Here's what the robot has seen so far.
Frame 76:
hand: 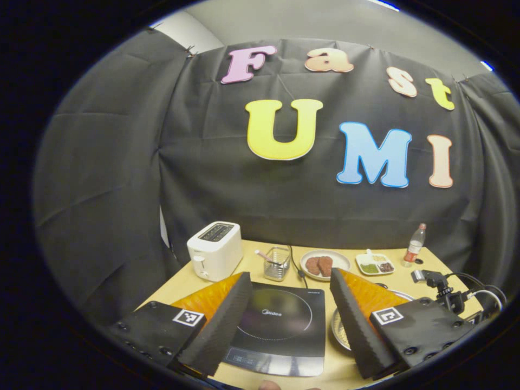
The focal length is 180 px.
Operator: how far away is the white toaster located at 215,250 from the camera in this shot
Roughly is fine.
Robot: about 53 centimetres
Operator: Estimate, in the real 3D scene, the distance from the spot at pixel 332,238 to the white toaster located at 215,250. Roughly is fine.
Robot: about 58 centimetres
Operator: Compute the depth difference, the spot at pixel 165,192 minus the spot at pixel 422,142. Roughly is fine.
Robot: about 40 centimetres
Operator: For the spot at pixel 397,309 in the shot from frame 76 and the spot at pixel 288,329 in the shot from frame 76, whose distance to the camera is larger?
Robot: the spot at pixel 288,329 in the shot from frame 76
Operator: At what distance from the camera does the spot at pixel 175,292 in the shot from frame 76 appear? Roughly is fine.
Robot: about 47 centimetres
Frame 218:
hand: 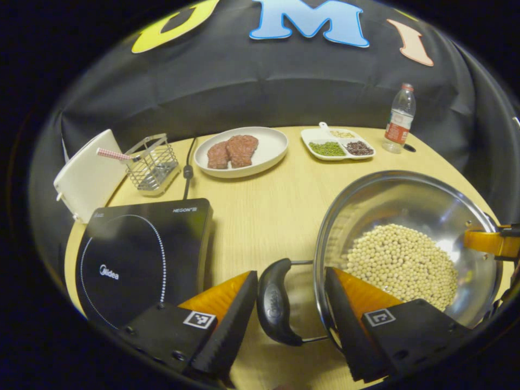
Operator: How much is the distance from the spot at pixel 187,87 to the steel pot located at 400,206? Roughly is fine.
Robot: about 62 centimetres
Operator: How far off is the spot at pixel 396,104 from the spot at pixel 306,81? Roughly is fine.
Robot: about 27 centimetres
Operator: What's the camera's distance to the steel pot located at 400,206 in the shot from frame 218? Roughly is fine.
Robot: about 18 centimetres
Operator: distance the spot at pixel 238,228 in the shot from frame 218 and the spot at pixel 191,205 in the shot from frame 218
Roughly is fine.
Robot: about 8 centimetres
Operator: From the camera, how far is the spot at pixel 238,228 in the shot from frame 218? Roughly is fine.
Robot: about 25 centimetres
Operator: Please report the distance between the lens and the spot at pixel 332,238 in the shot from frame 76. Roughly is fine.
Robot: about 79 centimetres
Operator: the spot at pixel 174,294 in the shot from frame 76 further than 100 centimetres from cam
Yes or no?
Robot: no
